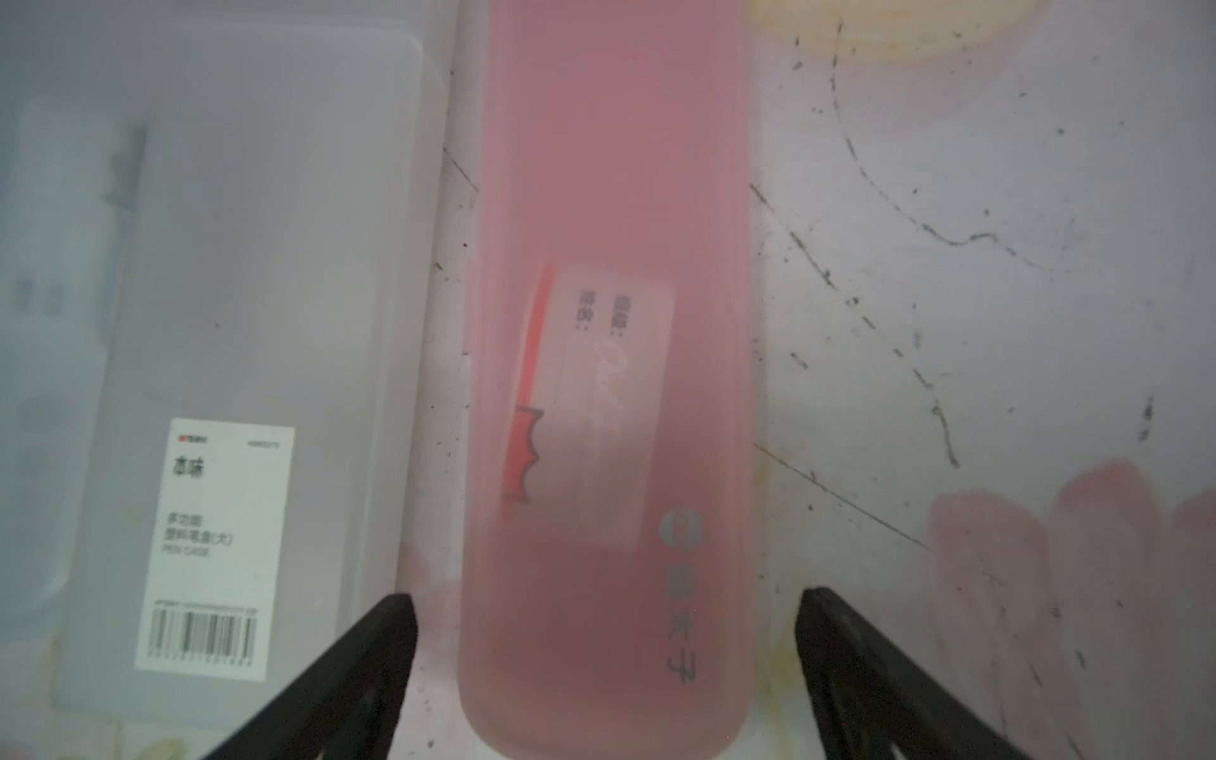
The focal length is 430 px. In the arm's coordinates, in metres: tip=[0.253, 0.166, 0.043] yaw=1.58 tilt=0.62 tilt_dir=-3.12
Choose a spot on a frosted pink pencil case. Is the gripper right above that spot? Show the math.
Frosted pink pencil case: pixel (606, 393)
Where the gripper would land: (604, 592)
Gap right in the image ≈ 0.000 m
Gap up in the image ≈ 0.047 m
Image right, in the arm's axes = (cos(yaw), sin(yaw)) = (cos(1.58), sin(1.58)) = (-0.009, 1.000)
Image up, in the arm's axes = (-sin(yaw), cos(yaw)) = (-1.000, -0.009)
Move = gap right * image right + gap up * image up = 0.000 * (-0.009, 1.000) + 0.047 * (-1.000, -0.009) = (-0.047, 0.000) m
Goal = tip + move = (0.253, 0.166) + (-0.047, 0.000) = (0.206, 0.166) m
Distance to move = sqrt((-0.047)^2 + 0.000^2) = 0.047 m
Lined up (within 0.02 m)? 0.047 >= 0.02, so no
